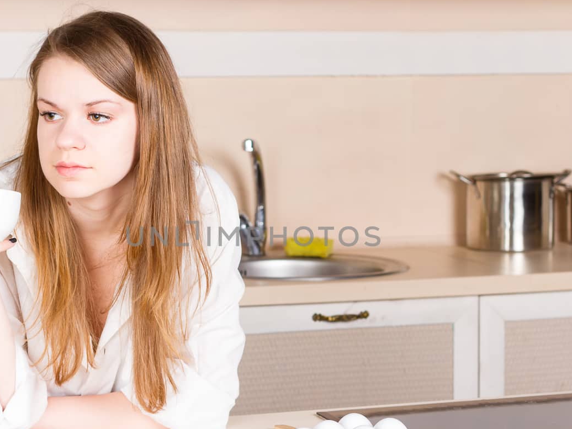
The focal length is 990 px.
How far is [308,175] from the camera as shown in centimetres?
293

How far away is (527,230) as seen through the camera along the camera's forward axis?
279cm

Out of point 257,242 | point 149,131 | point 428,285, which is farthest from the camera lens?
point 257,242

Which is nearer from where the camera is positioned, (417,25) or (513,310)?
(513,310)

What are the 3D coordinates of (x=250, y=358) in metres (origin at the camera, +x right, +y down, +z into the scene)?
(-0.08, 0.33, 2.26)

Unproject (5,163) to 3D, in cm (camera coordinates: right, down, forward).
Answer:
(-45, -8, 158)

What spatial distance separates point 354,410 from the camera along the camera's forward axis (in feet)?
4.49

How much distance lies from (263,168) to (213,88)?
0.88 feet

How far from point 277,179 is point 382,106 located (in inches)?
15.2

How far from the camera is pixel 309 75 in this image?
287 cm

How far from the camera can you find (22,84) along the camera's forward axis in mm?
2674

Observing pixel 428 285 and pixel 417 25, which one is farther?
pixel 417 25

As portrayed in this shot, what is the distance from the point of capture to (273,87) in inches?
113

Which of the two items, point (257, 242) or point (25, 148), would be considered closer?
point (25, 148)

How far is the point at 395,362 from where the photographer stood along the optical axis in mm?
2356

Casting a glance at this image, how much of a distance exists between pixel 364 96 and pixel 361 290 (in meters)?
0.84

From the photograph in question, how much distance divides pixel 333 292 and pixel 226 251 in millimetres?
839

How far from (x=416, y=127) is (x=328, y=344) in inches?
37.3

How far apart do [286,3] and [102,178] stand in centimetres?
166

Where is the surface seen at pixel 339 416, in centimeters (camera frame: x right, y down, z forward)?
(7, 27, 134)

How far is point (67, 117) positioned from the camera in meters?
1.31

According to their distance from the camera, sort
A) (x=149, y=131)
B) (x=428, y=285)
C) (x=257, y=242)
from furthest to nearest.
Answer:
1. (x=257, y=242)
2. (x=428, y=285)
3. (x=149, y=131)

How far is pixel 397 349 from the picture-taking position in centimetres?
235
